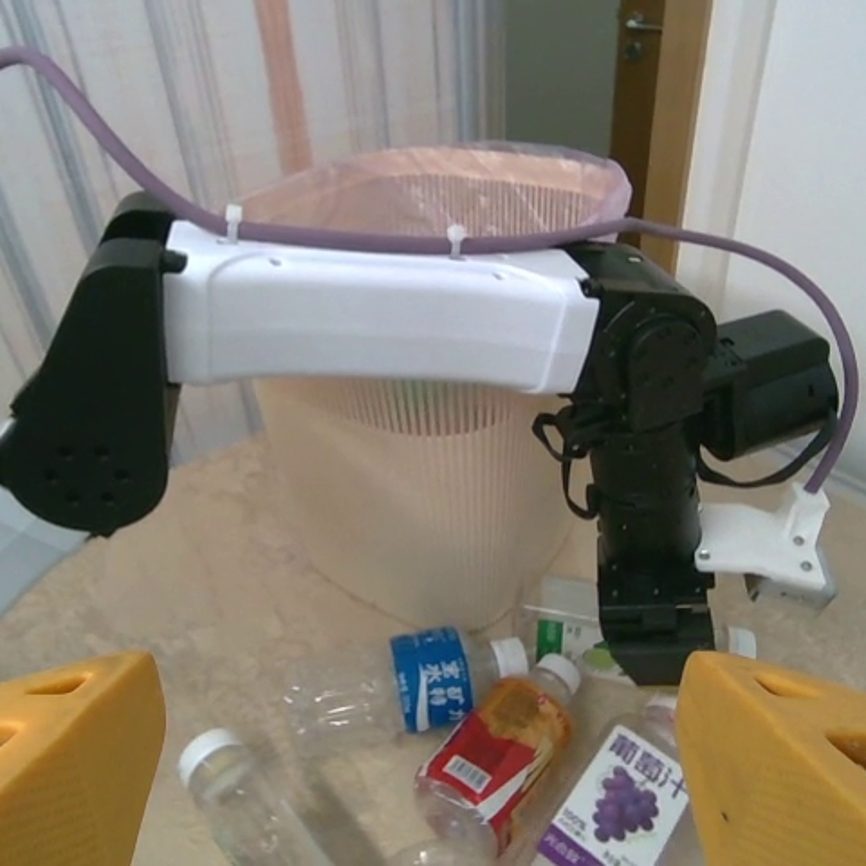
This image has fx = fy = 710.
Prompt: What's the sideways correction so the jaws line up with the label at (432,675)? [cm]
Response: Right by 0.7 centimetres

Prompt: After a 12 centimetres push forward along its pointing axis, is the end effector still shy of the label at (432,675)? Return a boolean.
Response: True

